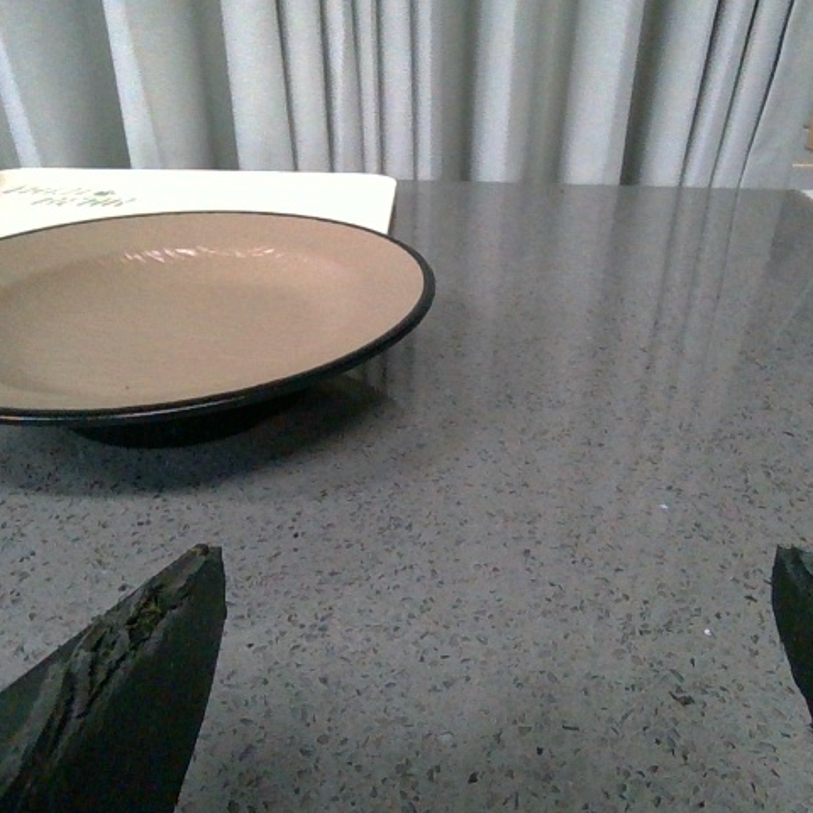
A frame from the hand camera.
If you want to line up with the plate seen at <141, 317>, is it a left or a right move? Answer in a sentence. To center on the plate seen at <141, 317>, the arm must translate left.
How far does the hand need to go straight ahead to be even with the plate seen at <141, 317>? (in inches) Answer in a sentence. The gripper's remaining advance to be level with the plate seen at <141, 317> is 8.4 inches.
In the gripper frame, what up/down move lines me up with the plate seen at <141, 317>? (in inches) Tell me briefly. The gripper should go 1.8 inches down.
